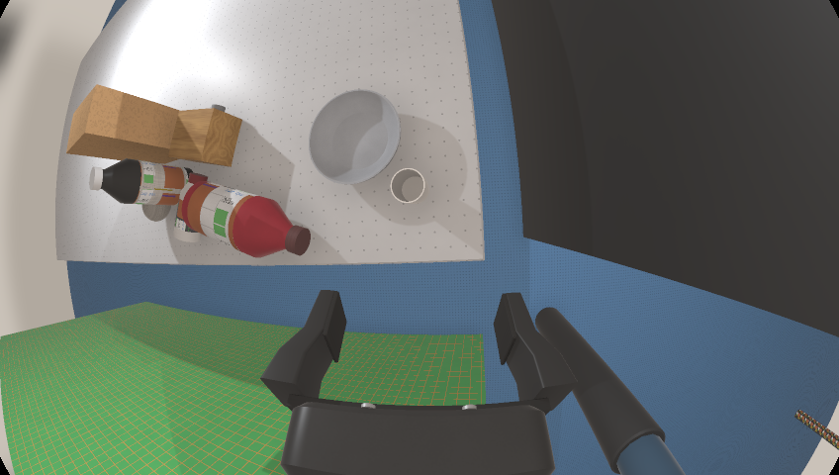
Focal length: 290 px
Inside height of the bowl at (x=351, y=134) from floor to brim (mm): 21 mm
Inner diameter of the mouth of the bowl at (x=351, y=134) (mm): 102 mm
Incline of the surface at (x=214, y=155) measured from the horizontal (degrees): 90°
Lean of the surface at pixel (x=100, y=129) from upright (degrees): 0°
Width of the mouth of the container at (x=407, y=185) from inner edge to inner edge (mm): 30 mm
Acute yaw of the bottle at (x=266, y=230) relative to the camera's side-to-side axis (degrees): 15°
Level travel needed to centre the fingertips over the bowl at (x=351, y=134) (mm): 166 mm
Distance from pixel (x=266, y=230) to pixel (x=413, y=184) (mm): 160 mm
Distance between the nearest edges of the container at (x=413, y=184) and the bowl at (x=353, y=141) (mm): 17 mm
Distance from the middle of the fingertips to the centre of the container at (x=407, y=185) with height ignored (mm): 84 mm
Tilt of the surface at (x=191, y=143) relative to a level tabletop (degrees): 0°
